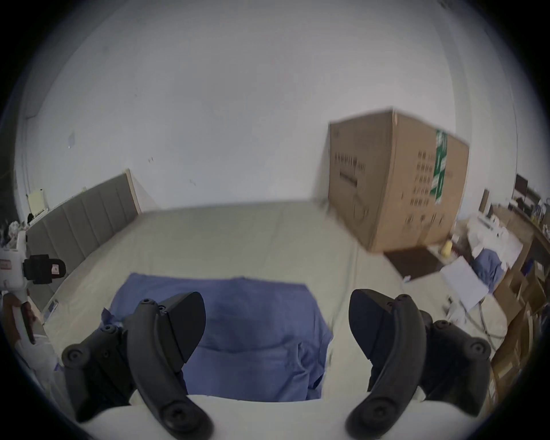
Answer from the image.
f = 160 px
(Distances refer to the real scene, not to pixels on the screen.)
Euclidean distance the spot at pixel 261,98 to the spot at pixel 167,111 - 642 mm
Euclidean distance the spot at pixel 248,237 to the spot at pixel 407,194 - 635 mm
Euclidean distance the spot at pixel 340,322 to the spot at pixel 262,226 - 541 mm
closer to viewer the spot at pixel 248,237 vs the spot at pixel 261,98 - the spot at pixel 248,237
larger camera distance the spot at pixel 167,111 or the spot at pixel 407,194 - the spot at pixel 167,111
